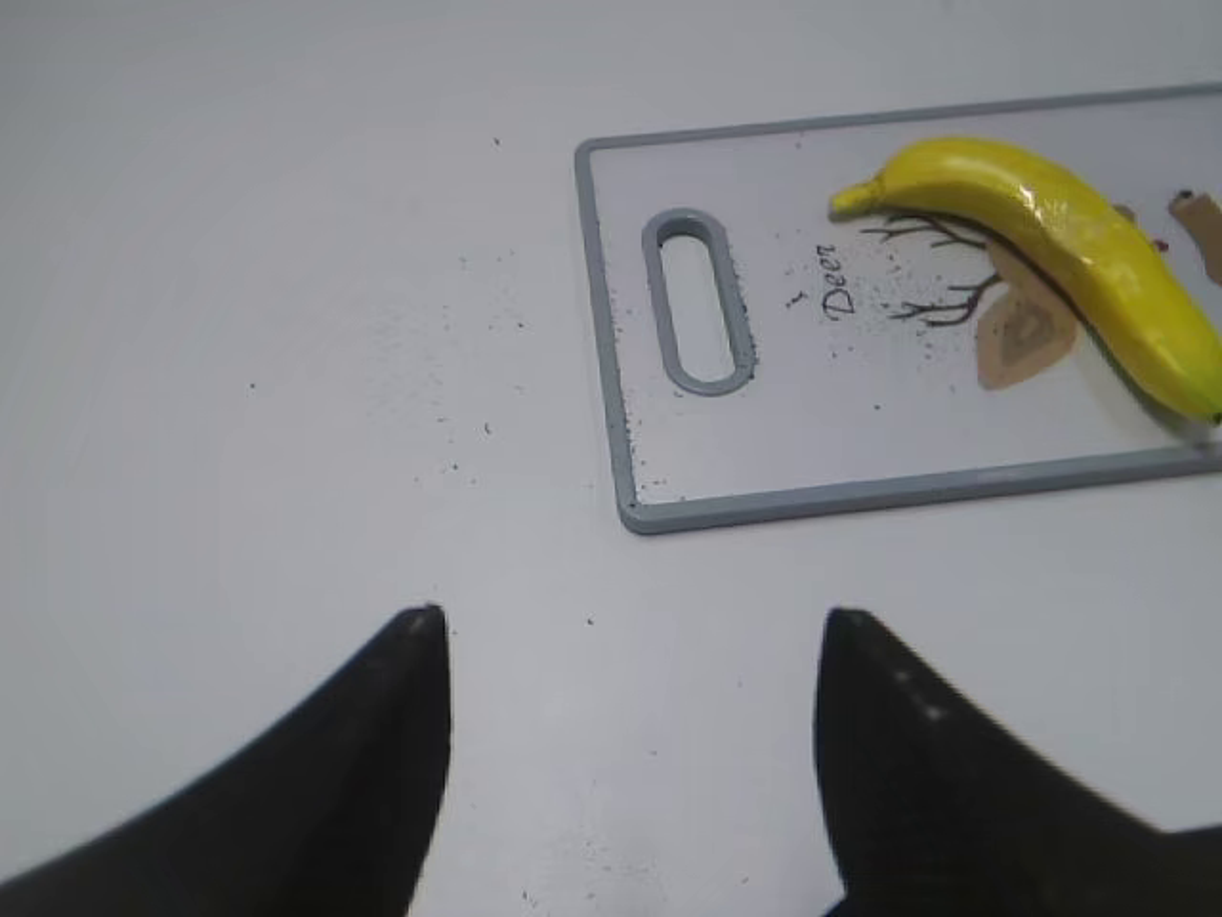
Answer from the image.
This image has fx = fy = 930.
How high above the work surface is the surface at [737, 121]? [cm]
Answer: It's 0.0 cm up.
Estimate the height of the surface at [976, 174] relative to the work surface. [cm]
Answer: Its height is 3.2 cm.
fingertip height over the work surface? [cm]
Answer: The drop is 21.6 cm.
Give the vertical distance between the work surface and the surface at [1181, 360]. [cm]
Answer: It's 3.3 cm up.
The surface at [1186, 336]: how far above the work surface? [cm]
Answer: It's 3.5 cm up.
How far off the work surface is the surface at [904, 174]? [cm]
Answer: Its height is 2.5 cm.
